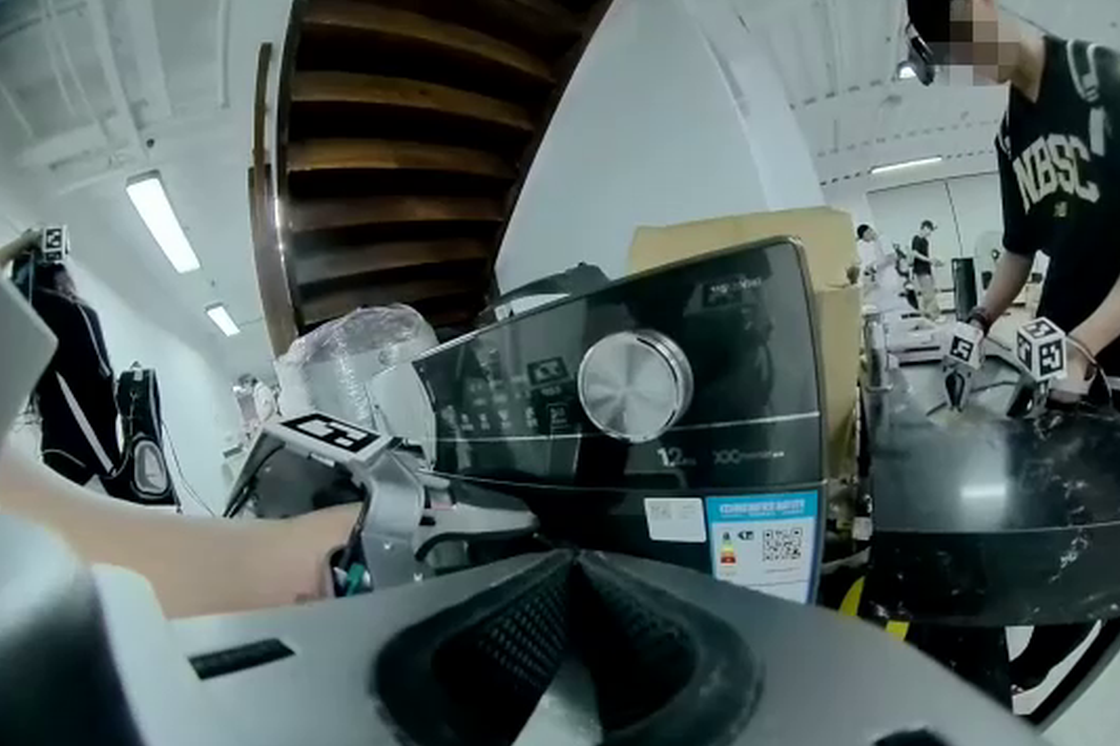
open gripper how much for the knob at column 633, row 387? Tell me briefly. It measures about 2.6 inches.
